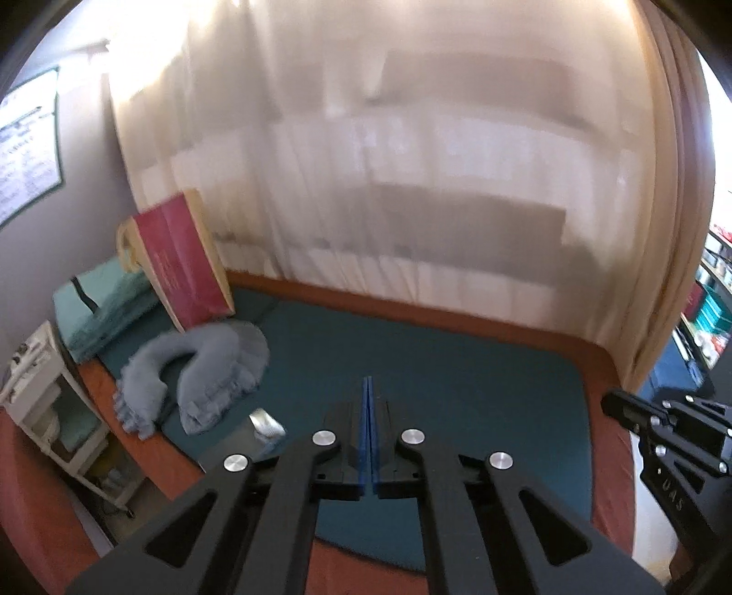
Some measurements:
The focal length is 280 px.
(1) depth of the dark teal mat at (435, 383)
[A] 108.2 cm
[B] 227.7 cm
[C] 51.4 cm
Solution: C
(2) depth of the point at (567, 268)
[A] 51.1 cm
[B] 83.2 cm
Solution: A
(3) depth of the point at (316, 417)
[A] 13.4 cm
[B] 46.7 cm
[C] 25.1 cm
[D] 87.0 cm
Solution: B
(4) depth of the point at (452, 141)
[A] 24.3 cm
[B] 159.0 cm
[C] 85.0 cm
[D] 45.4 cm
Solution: D
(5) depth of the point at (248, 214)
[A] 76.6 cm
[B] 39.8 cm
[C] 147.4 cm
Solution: A
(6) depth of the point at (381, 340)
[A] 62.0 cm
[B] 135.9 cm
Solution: A
